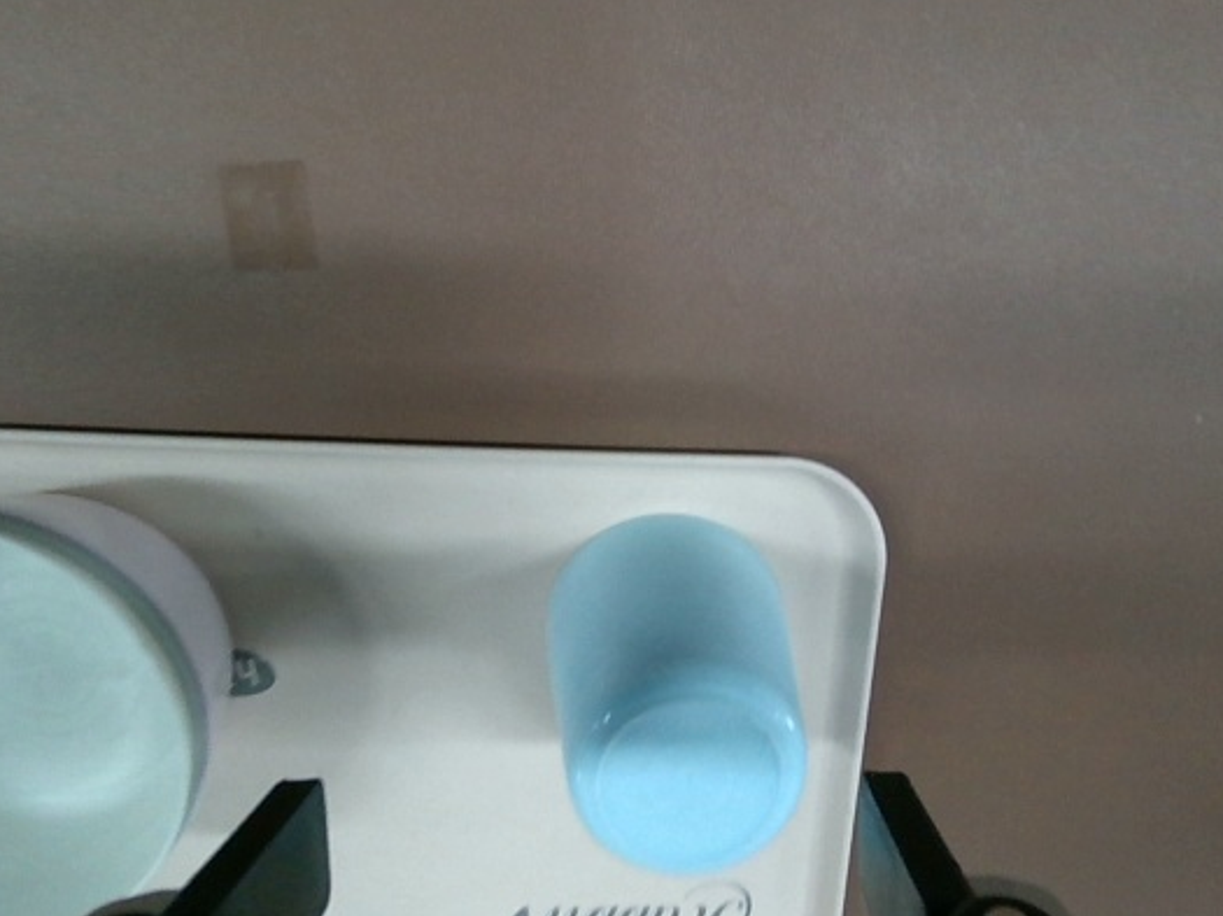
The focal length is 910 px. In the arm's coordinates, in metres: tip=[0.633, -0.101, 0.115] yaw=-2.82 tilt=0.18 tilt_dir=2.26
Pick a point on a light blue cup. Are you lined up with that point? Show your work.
Light blue cup: at (672, 656)
Where the gripper would land: (596, 674)
Error right in the picture ≈ 0.017 m
Error up in the picture ≈ 0.005 m
Picture right, in the arm's axes = (cos(yaw), sin(yaw)) = (cos(-2.82), sin(-2.82)) = (-0.949, -0.316)
Picture up, in the arm's axes = (-sin(yaw), cos(yaw)) = (0.316, -0.949)
Move = error right × picture right + error up × picture up = 0.017 × (-0.949, -0.316) + 0.005 × (0.316, -0.949) = (-0.015, -0.010) m
Goal = tip + move = (0.633, -0.101) + (-0.015, -0.010) = (0.618, -0.111) m
Distance to move = √((-0.015)² + (-0.010)²) = 0.018 m
Lined up (within 0.02 m)? 0.018 < 0.02, so yes
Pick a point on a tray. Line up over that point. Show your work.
Tray: at (380, 574)
Where the gripper would land: (596, 674)
Error right in the picture ≈ -0.065 m
Error up in the picture ≈ -0.003 m
Picture right, in the arm's axes = (cos(yaw), sin(yaw)) = (cos(-2.82), sin(-2.82)) = (-0.949, -0.316)
Picture up, in the arm's axes = (-sin(yaw), cos(yaw)) = (0.316, -0.949)
Move = error right × picture right + error up × picture up = -0.065 × (-0.949, -0.316) + (-0.003) × (0.316, -0.949) = (0.061, 0.023) m
Goal = tip + move = (0.633, -0.101) + (0.061, 0.023) = (0.694, -0.078) m
Distance to move = √(0.061² + 0.023²) = 0.065 m
Lined up to begin with (within 0.02 m)? 0.065 ≥ 0.02, so no
